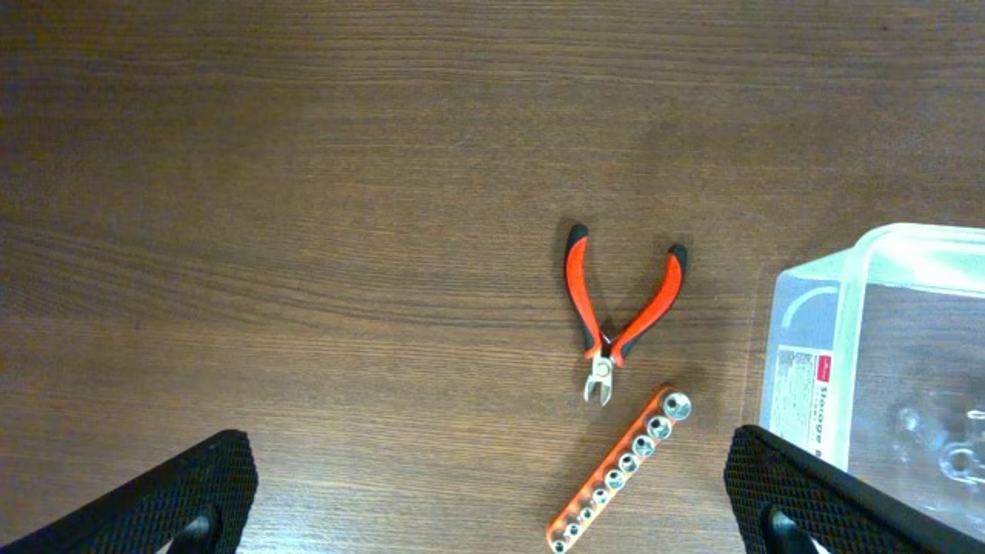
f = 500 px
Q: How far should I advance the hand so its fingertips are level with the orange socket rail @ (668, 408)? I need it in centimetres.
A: 16 centimetres
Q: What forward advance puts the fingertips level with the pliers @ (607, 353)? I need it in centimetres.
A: 19 centimetres
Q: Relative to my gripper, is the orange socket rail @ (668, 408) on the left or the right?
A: right
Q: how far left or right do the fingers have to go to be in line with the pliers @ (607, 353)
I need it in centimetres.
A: 7 centimetres to the right
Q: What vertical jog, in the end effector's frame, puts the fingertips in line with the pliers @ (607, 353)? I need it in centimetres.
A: 10 centimetres down
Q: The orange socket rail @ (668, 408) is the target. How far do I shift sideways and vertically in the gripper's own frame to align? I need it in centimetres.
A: 10 centimetres to the right, then 13 centimetres down
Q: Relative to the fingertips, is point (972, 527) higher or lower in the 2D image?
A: lower
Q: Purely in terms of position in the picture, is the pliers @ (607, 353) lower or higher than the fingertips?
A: higher
